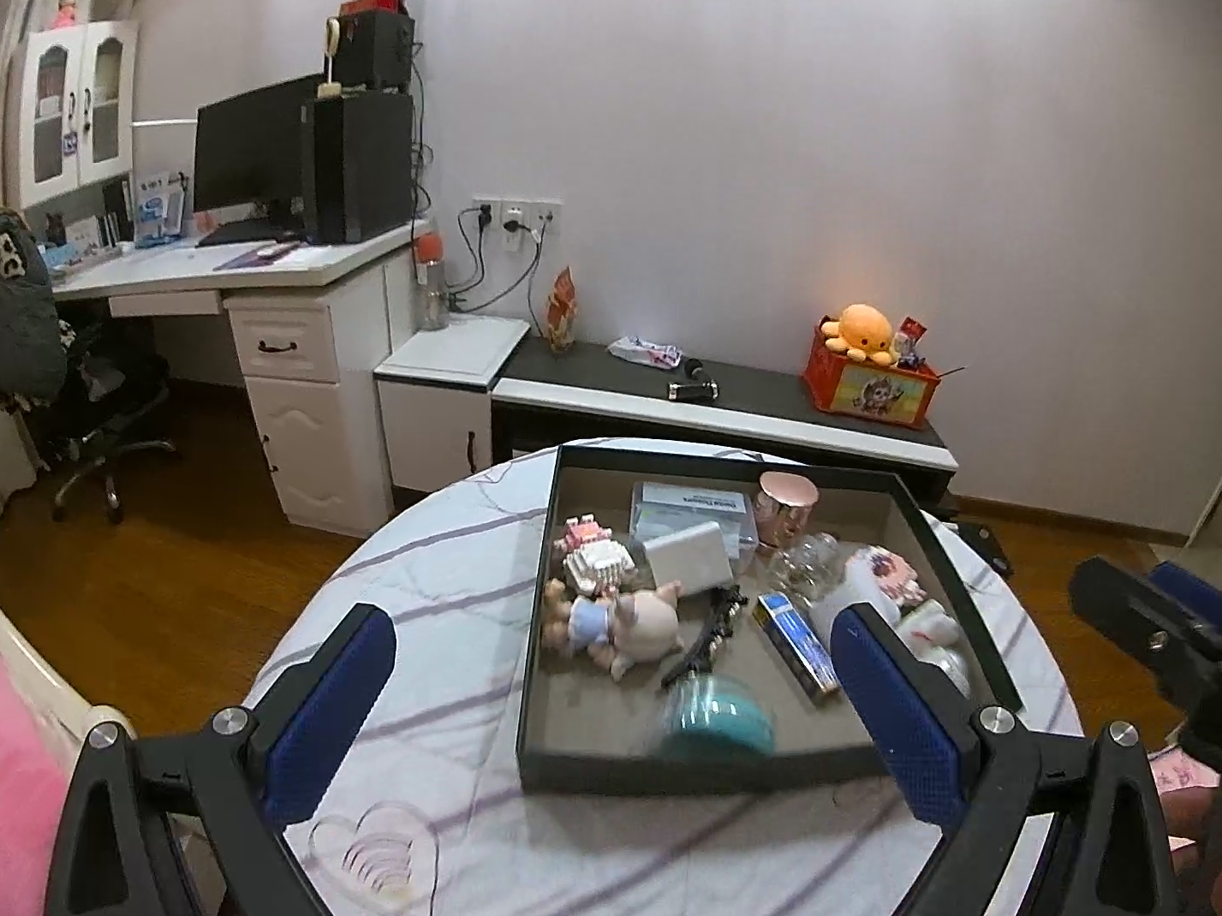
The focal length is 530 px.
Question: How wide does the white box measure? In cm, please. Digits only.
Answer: 4.9

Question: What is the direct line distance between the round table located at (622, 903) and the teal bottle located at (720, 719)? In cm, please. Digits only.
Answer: 10.3

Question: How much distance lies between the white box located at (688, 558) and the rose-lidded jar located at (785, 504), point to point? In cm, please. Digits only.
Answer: 8.6

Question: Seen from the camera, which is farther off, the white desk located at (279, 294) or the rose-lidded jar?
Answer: white desk

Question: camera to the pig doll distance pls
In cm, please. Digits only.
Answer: 28.0

